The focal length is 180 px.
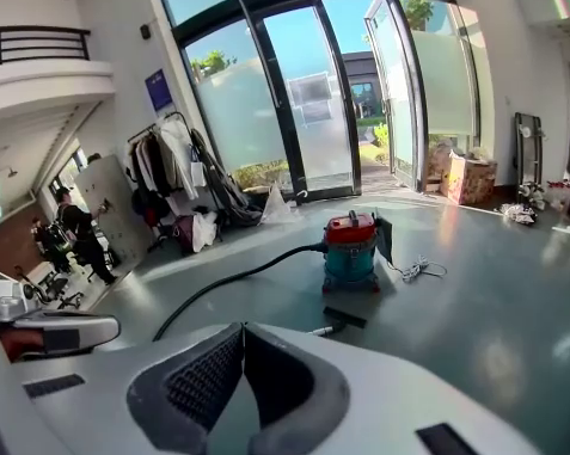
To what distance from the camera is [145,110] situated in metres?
1.613

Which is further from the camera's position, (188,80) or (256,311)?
(188,80)

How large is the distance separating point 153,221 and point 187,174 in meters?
0.995

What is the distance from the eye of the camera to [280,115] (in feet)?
6.316

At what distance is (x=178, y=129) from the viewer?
5.148 feet

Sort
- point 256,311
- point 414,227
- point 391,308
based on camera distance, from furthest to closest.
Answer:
point 414,227
point 256,311
point 391,308

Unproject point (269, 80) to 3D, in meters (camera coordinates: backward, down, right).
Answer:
(-1.719, -1.634, -0.101)

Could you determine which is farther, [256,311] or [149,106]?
[149,106]

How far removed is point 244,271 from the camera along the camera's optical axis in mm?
1443

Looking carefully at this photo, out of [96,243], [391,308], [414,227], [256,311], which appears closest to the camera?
[391,308]

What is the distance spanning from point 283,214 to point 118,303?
6.692ft

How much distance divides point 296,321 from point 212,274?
35.15 inches

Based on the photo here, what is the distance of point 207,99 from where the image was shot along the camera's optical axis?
187.0 cm

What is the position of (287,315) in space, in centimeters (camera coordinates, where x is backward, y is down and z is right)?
(-102.9, 52.9, 2.8)

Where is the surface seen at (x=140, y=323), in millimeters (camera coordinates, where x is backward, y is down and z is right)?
(-1037, 773, -1119)

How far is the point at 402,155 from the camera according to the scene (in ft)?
7.621

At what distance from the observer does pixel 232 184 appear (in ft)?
6.450

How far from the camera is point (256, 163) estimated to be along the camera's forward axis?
90.80 inches

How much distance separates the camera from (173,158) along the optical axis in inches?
59.69

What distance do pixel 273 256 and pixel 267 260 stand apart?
79 millimetres

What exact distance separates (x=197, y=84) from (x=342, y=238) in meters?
2.422

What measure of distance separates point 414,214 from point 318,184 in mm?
1163

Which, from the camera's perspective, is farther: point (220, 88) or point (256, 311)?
point (220, 88)
